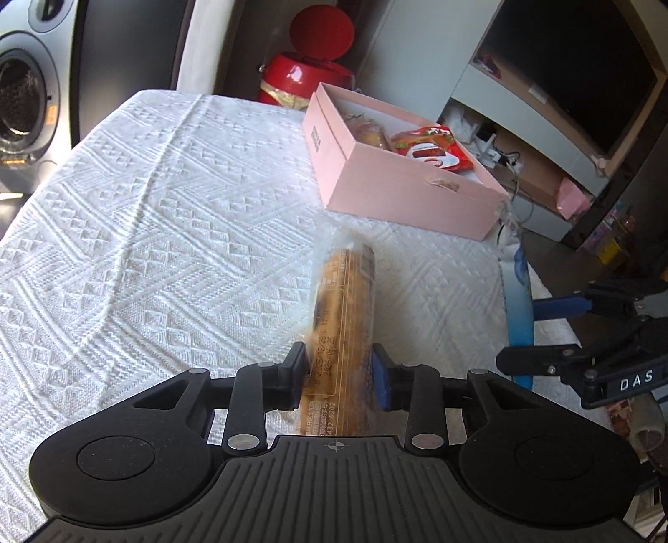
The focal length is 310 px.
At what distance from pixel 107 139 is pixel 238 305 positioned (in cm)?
24.3

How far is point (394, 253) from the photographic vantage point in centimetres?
26.1

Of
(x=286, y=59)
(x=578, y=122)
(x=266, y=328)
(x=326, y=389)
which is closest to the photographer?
(x=326, y=389)

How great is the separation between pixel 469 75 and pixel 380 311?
1.434 metres

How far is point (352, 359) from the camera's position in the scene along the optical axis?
0.437 ft

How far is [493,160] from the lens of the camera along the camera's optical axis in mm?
1760

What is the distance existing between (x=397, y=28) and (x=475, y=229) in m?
1.131

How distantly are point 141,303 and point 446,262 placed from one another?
25.2 centimetres

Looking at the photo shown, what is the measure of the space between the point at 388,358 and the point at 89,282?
170mm

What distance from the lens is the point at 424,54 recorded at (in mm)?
1035

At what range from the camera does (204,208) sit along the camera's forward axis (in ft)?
0.717

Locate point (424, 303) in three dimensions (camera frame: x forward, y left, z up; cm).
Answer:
(23.3, -6.8, -2.1)

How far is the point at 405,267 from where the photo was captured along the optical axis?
25.4 cm

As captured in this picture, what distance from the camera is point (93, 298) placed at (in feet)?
0.452

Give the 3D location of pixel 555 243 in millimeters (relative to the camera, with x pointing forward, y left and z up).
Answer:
(2167, -1866, 272)

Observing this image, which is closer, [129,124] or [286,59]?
[129,124]

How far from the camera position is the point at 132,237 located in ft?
0.572

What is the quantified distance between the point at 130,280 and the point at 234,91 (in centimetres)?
98.7

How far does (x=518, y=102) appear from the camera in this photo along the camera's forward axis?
1.243m

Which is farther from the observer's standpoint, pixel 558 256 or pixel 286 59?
pixel 558 256

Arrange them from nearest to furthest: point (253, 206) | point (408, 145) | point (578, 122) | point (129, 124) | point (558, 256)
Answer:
point (253, 206), point (129, 124), point (408, 145), point (578, 122), point (558, 256)

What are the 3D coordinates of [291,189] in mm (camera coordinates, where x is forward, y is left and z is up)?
(273, 39, 78)

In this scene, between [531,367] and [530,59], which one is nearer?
[531,367]
